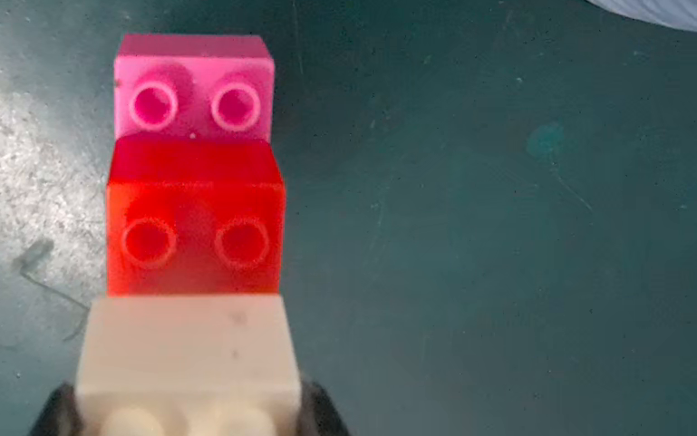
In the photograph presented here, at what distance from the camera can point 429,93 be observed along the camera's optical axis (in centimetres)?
24.4

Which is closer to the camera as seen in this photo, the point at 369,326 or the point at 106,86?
the point at 106,86

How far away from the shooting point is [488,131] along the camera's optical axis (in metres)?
0.26

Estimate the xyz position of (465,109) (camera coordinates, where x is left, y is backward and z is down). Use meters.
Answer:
(-0.041, -0.250, -0.040)

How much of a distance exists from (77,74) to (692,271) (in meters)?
0.26

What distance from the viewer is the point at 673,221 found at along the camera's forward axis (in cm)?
29.8

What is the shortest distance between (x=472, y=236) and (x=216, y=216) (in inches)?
7.26

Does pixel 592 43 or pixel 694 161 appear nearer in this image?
pixel 592 43

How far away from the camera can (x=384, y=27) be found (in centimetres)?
22.7

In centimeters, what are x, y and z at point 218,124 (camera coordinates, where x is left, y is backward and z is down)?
(2.5, -11.7, -1.7)

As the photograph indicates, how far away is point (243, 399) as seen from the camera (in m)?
0.09

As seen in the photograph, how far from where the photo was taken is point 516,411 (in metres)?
0.32

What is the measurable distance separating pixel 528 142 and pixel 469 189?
27mm

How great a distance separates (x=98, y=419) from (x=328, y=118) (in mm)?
169

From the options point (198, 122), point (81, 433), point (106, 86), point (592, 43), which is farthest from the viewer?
point (592, 43)

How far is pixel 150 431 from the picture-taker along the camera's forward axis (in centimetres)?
8.2

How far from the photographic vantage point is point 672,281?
0.31m
